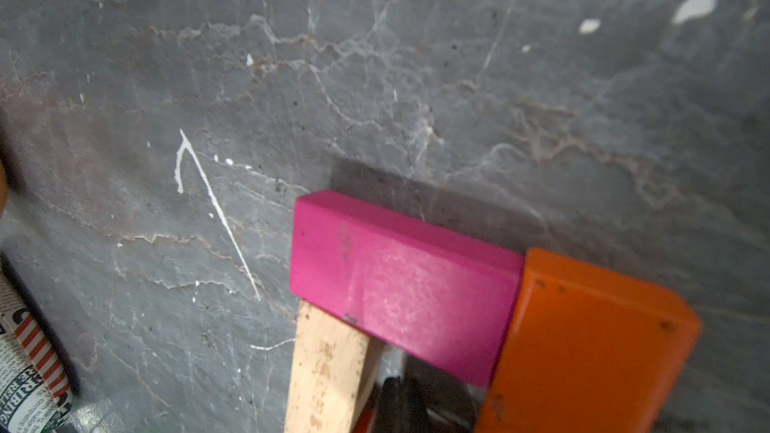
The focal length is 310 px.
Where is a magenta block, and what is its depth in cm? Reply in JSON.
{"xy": [398, 284], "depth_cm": 7.4}
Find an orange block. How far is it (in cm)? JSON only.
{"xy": [585, 371], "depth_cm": 6.0}
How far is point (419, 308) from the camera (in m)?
0.073
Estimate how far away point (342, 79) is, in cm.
8.6
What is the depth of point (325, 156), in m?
0.094
